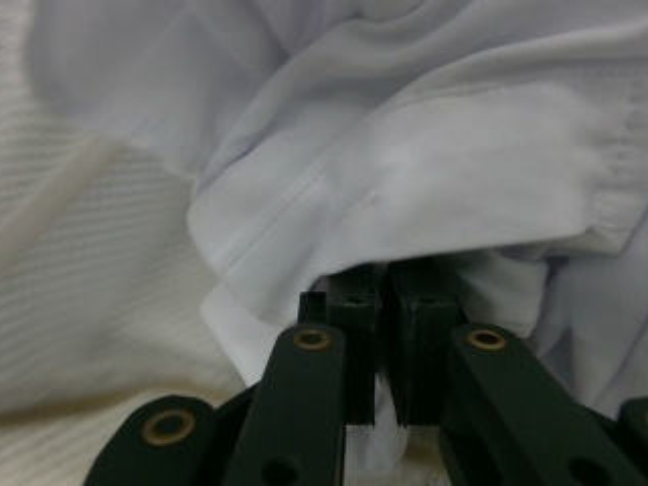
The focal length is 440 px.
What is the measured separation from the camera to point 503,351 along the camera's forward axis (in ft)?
0.221

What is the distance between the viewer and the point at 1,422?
136 mm

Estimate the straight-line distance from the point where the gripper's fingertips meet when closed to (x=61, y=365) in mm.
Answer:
109

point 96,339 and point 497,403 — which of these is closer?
point 497,403

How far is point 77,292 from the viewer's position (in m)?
0.156

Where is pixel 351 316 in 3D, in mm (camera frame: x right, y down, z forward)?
(5, 13, 80)

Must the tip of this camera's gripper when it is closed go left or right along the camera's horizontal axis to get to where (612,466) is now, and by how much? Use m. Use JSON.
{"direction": "right", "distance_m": 0.020}

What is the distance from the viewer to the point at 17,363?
14.5 cm

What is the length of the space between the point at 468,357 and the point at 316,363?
0.023 m

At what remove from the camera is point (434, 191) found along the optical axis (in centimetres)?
9.0

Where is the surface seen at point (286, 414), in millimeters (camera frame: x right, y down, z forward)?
(-5, 21, 55)

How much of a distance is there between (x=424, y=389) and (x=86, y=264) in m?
0.132

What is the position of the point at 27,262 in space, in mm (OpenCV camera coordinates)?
(-107, 7, 161)

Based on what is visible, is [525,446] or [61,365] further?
[61,365]

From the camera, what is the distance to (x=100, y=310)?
15.4 cm

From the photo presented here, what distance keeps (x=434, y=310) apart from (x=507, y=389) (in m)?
0.021

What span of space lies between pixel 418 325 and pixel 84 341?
123 mm

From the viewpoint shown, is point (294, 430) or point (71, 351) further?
point (71, 351)

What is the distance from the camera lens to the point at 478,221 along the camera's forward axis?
0.090m

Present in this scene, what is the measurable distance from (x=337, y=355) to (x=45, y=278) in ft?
0.448

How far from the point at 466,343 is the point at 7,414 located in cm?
14.3

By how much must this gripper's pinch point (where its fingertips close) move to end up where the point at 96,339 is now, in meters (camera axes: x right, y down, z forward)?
(-0.089, 0.026, 0.039)

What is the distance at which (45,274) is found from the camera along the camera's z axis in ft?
0.521

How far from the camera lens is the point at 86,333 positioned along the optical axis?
151mm

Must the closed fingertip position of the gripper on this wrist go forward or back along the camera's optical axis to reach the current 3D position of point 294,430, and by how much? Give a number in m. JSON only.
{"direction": "back", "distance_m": 0.060}
